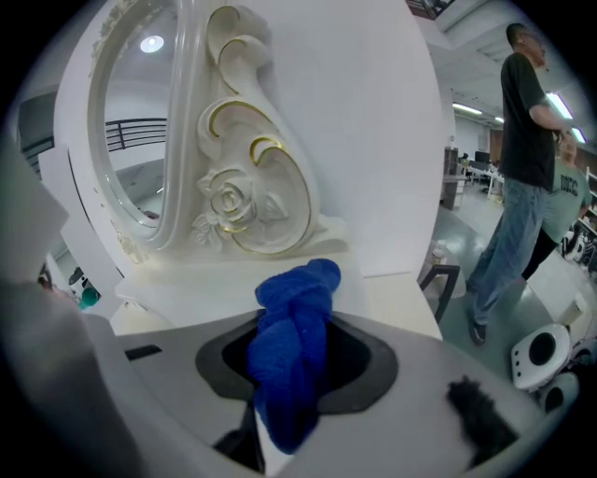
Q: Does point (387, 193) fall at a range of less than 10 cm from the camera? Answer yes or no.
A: No
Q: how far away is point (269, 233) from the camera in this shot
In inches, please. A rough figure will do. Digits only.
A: 7
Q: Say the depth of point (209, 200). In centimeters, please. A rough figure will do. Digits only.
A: 16
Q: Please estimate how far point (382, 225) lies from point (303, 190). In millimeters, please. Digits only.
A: 129
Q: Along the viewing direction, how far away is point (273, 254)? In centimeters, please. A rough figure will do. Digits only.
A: 18
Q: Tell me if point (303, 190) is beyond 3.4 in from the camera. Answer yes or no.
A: Yes
